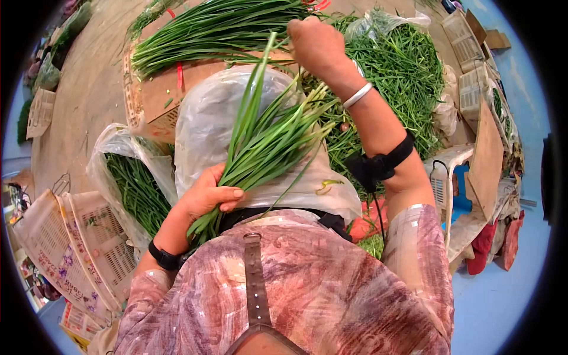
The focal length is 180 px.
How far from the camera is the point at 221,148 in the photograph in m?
0.322

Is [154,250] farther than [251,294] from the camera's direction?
Yes

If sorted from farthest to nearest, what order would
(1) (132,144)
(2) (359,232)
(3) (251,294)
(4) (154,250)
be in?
(2) (359,232) > (1) (132,144) > (4) (154,250) > (3) (251,294)

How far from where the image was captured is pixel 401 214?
0.186 m

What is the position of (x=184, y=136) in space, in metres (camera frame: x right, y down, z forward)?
(-0.182, -0.082, 0.307)

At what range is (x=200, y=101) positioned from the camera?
0.959 ft

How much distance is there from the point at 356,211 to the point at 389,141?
0.331m

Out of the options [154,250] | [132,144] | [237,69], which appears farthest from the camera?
[132,144]

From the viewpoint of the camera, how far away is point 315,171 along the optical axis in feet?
1.165

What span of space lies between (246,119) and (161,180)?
0.390m

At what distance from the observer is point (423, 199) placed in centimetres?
18.6

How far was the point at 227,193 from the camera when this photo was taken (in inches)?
10.59

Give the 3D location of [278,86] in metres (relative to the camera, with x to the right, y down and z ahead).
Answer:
(0.000, -0.174, 0.308)

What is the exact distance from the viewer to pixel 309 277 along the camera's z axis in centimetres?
17.3

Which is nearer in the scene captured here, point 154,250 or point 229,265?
point 229,265

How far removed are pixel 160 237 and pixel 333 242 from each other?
0.279 metres

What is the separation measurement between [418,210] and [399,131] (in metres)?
0.105

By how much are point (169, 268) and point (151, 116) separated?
36.5 centimetres

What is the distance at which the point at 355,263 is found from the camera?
0.163m

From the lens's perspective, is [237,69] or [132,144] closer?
[237,69]

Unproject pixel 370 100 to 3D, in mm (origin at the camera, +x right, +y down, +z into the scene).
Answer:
(116, -100, 193)

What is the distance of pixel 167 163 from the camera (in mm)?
521

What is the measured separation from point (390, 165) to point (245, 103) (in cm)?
23.4
